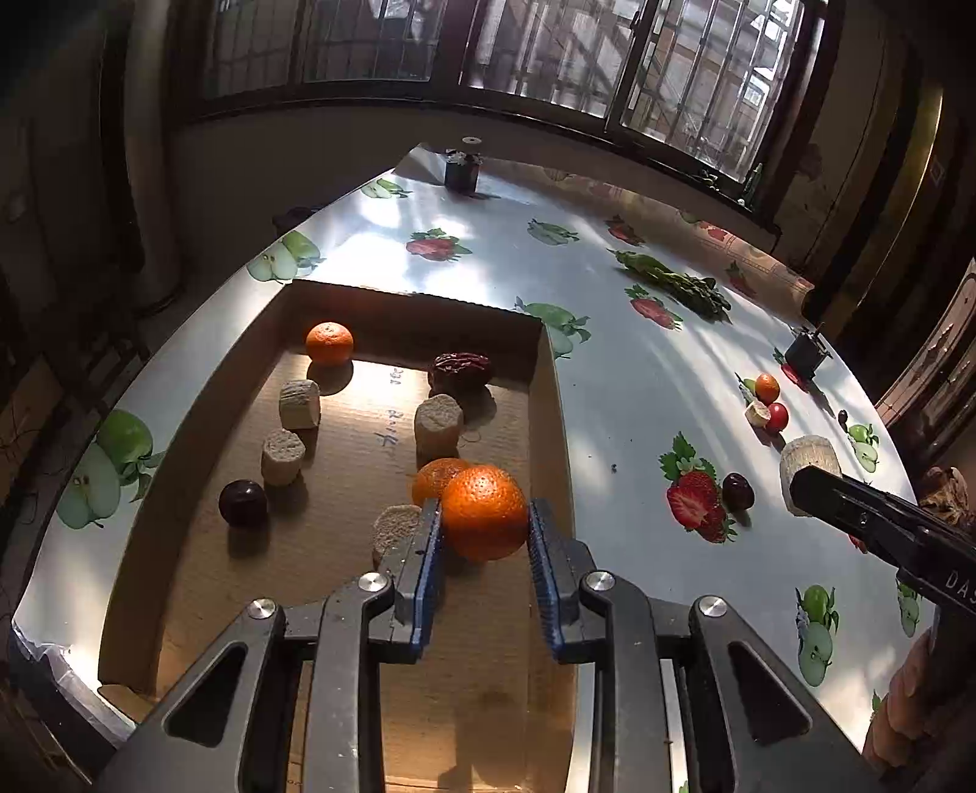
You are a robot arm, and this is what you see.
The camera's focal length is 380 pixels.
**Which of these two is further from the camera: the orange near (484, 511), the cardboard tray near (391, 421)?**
For the orange near (484, 511) versus the cardboard tray near (391, 421), the deeper object is the cardboard tray.

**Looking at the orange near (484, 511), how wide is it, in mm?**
From the image, the width of the orange near (484, 511) is estimated at 27 millimeters.

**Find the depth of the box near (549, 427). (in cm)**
The range from the camera to the box near (549, 427) is 22.1 centimeters.

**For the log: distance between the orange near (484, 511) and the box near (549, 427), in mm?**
The distance separating the orange near (484, 511) and the box near (549, 427) is roughly 122 millimeters.

